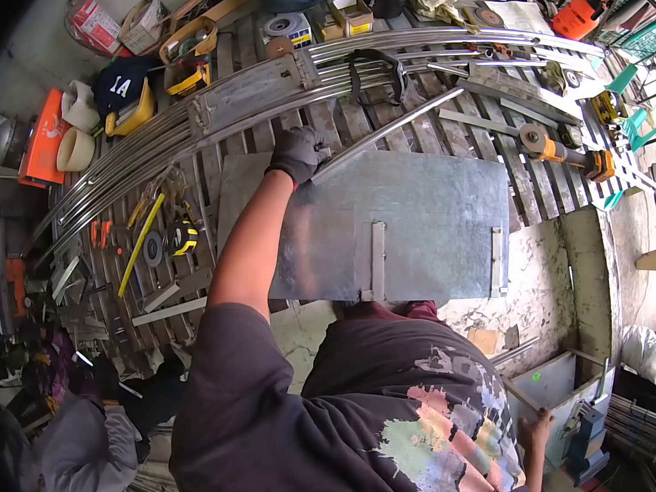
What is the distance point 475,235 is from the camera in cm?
58.8

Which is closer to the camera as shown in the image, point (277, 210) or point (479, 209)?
point (277, 210)

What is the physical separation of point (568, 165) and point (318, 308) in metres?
1.313

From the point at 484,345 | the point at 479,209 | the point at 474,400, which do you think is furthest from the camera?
the point at 484,345

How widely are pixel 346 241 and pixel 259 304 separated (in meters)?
0.279

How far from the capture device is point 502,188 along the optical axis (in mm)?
583

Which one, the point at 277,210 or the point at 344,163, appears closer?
the point at 277,210

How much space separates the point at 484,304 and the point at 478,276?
101.6cm

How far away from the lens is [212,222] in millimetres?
653

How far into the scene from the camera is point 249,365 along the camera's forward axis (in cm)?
25.6

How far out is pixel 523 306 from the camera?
4.502 feet

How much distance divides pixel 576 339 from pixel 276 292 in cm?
208.2

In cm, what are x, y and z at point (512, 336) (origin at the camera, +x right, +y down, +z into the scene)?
(114.1, 57.3, 137.2)

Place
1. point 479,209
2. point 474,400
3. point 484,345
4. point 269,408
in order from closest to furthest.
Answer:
1. point 269,408
2. point 474,400
3. point 479,209
4. point 484,345

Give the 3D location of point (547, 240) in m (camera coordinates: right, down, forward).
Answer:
(1.405, -0.052, 1.365)

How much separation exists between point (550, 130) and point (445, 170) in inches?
16.19

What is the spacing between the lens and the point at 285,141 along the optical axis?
21.08 inches

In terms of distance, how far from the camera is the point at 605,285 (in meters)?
1.002

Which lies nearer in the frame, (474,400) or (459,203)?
(474,400)

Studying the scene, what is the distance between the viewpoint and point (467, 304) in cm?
139.6

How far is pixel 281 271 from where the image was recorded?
0.628m

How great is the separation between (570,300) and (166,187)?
2.293 meters

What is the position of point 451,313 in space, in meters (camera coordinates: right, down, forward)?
(0.689, 0.384, 1.402)
